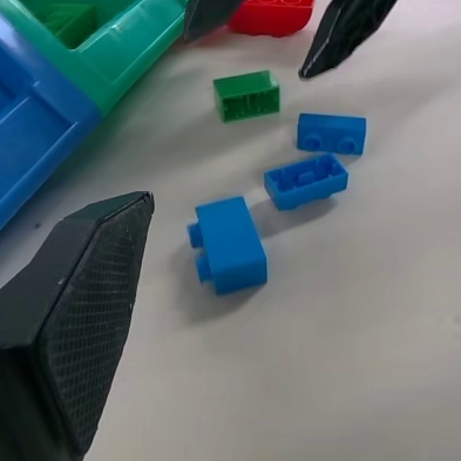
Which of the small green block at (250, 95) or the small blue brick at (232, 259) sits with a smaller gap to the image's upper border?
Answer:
The small green block
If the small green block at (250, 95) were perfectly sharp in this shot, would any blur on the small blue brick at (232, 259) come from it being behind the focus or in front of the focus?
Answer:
In front of the focus
